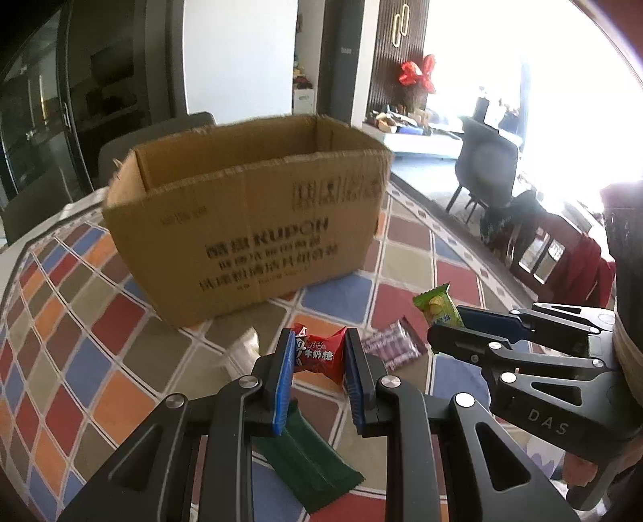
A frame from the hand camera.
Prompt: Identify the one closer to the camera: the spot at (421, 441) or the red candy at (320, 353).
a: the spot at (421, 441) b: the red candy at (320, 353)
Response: a

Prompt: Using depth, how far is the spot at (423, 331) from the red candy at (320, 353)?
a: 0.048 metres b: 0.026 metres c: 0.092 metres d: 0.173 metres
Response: d

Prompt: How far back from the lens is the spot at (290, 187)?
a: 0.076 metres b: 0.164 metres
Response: b

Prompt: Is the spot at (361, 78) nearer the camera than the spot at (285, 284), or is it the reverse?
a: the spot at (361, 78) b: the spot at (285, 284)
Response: b

